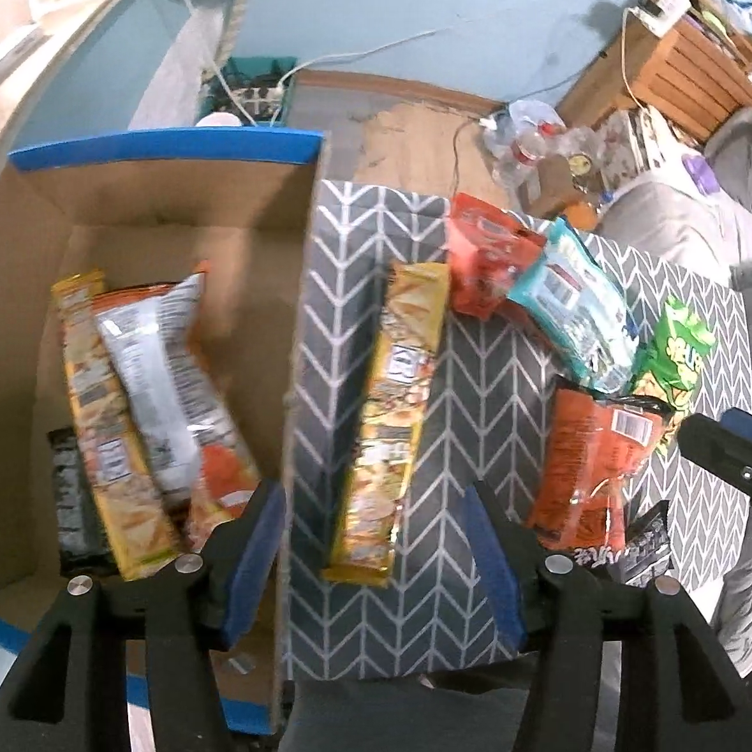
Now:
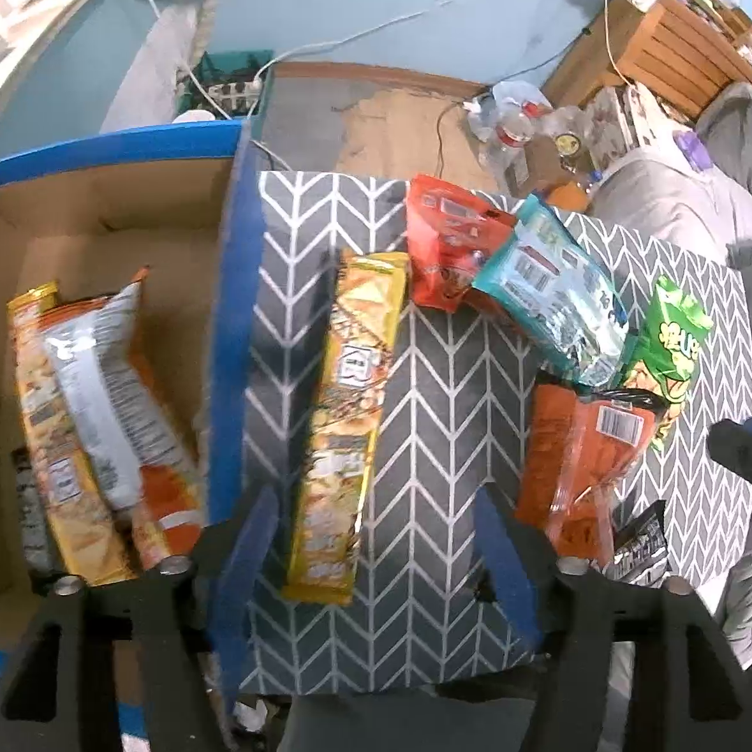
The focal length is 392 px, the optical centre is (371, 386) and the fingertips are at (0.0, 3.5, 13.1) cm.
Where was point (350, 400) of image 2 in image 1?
[398, 394]
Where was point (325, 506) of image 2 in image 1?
[371, 492]
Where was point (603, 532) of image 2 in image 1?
[617, 522]
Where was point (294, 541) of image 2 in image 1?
[337, 525]
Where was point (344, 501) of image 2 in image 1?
[388, 487]
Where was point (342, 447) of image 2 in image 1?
[388, 437]
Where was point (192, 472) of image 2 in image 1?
[248, 455]
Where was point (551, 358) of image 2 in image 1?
[570, 366]
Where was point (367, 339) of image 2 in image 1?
[414, 340]
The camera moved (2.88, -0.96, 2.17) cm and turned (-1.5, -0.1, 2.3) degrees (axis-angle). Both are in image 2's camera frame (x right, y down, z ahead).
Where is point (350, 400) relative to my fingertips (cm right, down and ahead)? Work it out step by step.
Match in image 1: (398, 394)
Lens distortion: small
With the camera's turn undone = (398, 394) rotated by (1.5, 0.1, -2.3) degrees = (399, 383)
Shift in x = 399 − 350 = 49 px
Pixels from centre = 399 − 371 = 28 px
Depth = (focal length × move right − pixels from centre × move ahead) / shift = (392 × 2.88 − 28 × 2.17) / 49 = (1128.96 − 60.76) / 49 = 1068.2 / 49 = 21.8 cm
Right of the camera = (x − centre x) × depth / focal length = (350 − 371) × 21.8 / 392 = -1.2 cm
Down from the camera = (y − centre y) × depth / focal length = (400 − 386) × 21.8 / 392 = 0.8 cm
From the fingertips = (right, down, depth) − fingertips = (-1.2, 0.8, 21.8) − (0.0, 3.5, 13.1) = (-1.2, -2.7, 8.7) cm
Would closing now pinch that exact spot? no
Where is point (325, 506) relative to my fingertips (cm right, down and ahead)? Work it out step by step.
Match in image 1: (371, 492)
Lens distortion: small
With the camera's turn undone = (371, 492) rotated by (1.5, 0.1, -2.3) degrees = (376, 481)
Shift in x = 376 − 325 = 51 px
Pixels from centre = 376 − 371 = 5 px
Depth = (focal length × move right − pixels from centre × move ahead) / shift = (392 × 2.88 − 5 × 2.17) / 51 = (1128.96 − 10.85) / 51 = 1118.11 / 51 = 21.9 cm
Right of the camera ≈ -2.7 cm
Down from the camera ≈ 7.0 cm
From the fingertips = (right, down, depth) − fingertips = (-2.7, 7.0, 21.9) − (0.0, 3.5, 13.1) = (-2.7, 3.5, 8.8) cm
Would closing now pinch that exact spot? no
